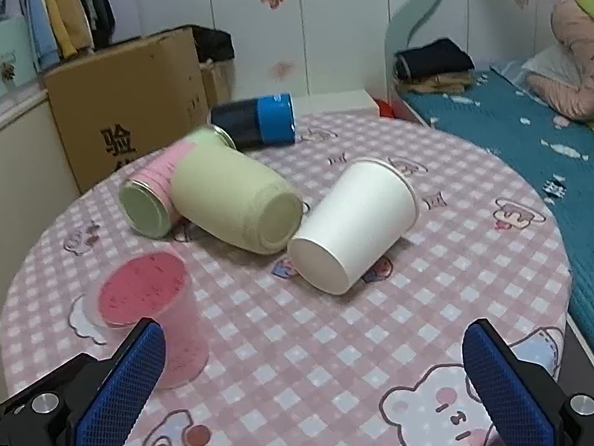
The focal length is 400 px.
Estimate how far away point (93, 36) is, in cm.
130.4
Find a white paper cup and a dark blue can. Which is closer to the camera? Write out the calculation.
White paper cup: pixel (355, 226), depth ≈ 26.6 cm
Dark blue can: pixel (256, 121), depth ≈ 49.5 cm
Depths: 26.6 < 49.5
Closer: white paper cup
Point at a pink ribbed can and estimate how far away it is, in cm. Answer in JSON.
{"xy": [155, 193], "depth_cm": 33.7}
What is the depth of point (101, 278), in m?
0.325
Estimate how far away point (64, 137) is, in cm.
108.5
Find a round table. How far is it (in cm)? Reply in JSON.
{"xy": [535, 311], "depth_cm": 23.8}
